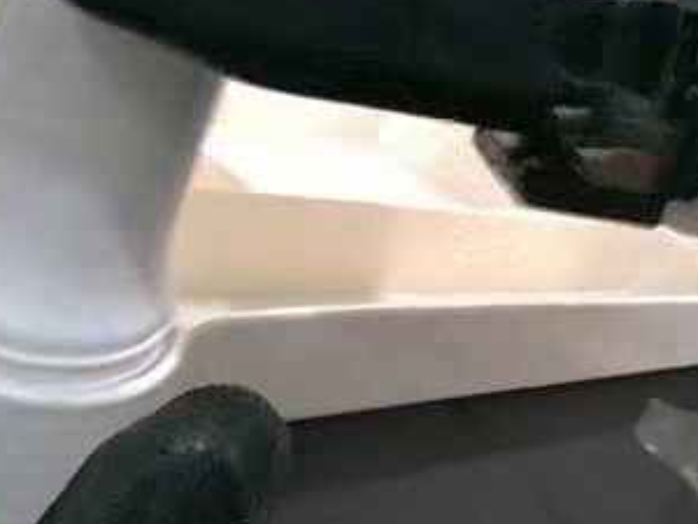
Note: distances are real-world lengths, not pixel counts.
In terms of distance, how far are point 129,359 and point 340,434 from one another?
5.14 inches

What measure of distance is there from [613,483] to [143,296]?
23.3cm

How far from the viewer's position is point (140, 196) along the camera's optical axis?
0.595 feet

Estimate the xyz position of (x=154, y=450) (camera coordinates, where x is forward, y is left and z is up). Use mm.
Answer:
(82, 16, -16)

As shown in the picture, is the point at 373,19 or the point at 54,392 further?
the point at 54,392

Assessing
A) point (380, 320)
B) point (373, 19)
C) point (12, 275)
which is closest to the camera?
point (373, 19)

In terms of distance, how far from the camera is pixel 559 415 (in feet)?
1.273

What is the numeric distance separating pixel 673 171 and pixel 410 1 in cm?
4.8

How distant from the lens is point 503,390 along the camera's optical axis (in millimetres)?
374

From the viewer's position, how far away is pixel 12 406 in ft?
0.608

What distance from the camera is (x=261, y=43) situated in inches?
4.67

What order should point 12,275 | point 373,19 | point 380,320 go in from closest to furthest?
point 373,19 → point 12,275 → point 380,320

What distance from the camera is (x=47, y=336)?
18.7cm

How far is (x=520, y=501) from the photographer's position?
0.327 meters

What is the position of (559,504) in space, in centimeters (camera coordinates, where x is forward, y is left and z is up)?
(33.6, -7.6, -8.8)

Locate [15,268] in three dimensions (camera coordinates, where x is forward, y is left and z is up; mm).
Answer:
(183, 61, -2)

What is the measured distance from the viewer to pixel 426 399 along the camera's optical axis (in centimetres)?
33.9

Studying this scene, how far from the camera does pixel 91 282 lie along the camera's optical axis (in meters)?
0.188

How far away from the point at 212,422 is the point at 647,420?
366 mm

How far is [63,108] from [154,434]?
0.095m

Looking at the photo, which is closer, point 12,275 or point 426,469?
point 12,275
